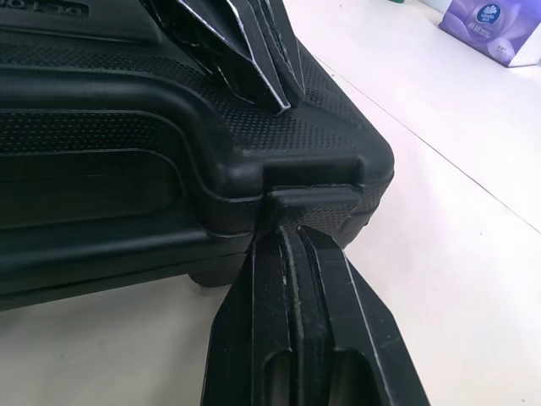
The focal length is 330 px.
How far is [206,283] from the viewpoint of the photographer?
0.116m

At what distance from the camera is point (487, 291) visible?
0.494ft

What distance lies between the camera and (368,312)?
0.062m

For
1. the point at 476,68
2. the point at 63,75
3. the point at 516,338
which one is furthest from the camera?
the point at 476,68

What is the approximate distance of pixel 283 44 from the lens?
99 millimetres

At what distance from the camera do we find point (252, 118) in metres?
0.093

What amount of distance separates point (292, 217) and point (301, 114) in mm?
33

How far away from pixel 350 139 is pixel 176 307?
0.257 feet

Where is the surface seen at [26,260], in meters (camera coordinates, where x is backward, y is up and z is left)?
(-0.079, -0.014, 0.059)

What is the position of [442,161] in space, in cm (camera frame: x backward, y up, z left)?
(-22.2, 2.8, -11.4)

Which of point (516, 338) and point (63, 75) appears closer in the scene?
point (63, 75)

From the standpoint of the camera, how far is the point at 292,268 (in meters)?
0.069

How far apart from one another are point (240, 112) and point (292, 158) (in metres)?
0.020

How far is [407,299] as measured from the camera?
137mm

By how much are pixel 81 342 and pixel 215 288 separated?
4.4cm

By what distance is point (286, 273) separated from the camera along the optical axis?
6.9 cm

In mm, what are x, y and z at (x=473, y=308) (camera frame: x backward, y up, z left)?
(-142, -45, -87)

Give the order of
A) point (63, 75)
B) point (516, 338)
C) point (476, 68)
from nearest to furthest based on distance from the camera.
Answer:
point (63, 75) < point (516, 338) < point (476, 68)

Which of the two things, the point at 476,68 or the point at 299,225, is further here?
the point at 476,68

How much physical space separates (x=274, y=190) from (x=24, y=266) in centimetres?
6.3

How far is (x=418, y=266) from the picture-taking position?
0.152m

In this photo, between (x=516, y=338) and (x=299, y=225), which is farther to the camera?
(x=516, y=338)

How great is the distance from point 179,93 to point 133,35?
0.108 ft
